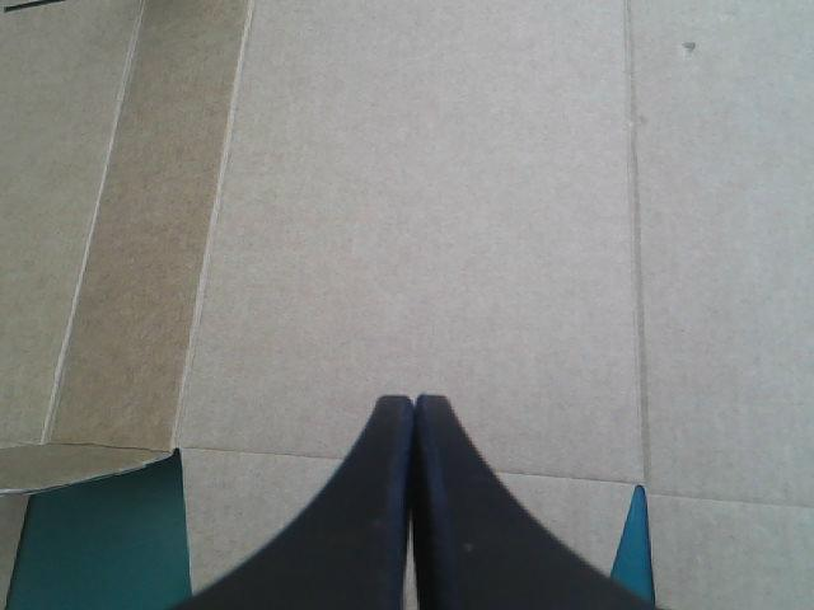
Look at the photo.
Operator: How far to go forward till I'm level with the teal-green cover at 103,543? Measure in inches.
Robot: about 4.6 in
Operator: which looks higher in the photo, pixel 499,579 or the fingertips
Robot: the fingertips
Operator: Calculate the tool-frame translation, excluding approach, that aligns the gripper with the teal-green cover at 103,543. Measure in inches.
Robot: left by 5.3 in; down by 5.4 in
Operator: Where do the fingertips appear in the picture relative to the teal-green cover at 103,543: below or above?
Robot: above
